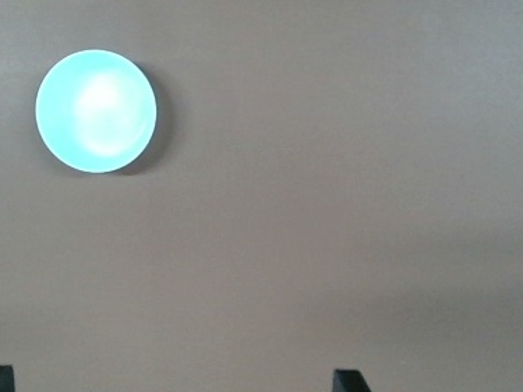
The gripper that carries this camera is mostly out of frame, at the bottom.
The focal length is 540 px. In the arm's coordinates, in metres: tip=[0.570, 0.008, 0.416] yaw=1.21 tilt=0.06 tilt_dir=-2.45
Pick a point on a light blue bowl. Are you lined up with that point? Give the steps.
Light blue bowl: pixel (96, 109)
Spot straight below the gripper: (222, 207)
Gap right in the image ≈ -0.129 m
Gap up in the image ≈ 0.106 m
Image right, in the arm's axes = (cos(yaw), sin(yaw)) = (cos(1.21), sin(1.21)) = (0.353, 0.936)
Image up, in the arm's axes = (-sin(yaw), cos(yaw)) = (-0.936, 0.353)
Move = gap right × image right + gap up × image up = -0.129 × (0.353, 0.936) + 0.106 × (-0.936, 0.353) = (-0.145, -0.083) m
New position = tip + move = (0.570, 0.008) + (-0.145, -0.083) = (0.425, -0.075) m
Length of the move = √((-0.145)² + (-0.083)²) = 0.167 m
Lined up (within 0.02 m)? 0.167 ≥ 0.02, so no
